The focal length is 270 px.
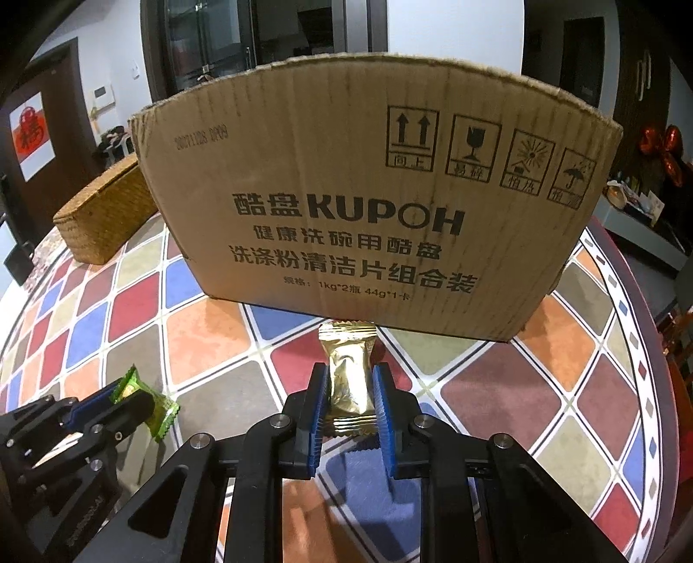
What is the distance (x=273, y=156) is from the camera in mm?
91

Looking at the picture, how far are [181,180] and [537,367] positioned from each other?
23.9 cm

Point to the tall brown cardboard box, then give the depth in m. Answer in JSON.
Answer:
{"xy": [373, 191], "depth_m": 0.096}

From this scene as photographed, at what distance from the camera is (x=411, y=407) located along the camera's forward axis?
8.7 cm

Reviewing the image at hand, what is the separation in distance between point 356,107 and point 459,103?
0.110 feet

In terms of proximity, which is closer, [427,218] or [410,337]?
[427,218]

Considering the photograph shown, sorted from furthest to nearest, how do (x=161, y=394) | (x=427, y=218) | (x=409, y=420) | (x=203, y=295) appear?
(x=203, y=295) → (x=161, y=394) → (x=427, y=218) → (x=409, y=420)

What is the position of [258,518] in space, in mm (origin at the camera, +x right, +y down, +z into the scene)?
(-19, 46, 40)

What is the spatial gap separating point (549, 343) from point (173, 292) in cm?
31.1

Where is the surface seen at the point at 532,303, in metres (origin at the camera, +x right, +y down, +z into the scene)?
(0.099, 0.003, 0.122)

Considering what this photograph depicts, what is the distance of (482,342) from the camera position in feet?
0.526

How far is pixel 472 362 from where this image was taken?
0.152m

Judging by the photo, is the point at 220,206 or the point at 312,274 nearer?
the point at 220,206

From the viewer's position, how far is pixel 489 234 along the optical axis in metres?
0.098

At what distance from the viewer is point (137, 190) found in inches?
10.55

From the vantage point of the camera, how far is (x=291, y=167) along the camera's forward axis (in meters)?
0.094

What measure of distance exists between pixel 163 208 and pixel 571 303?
31.5cm

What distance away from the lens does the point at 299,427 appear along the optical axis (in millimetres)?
74
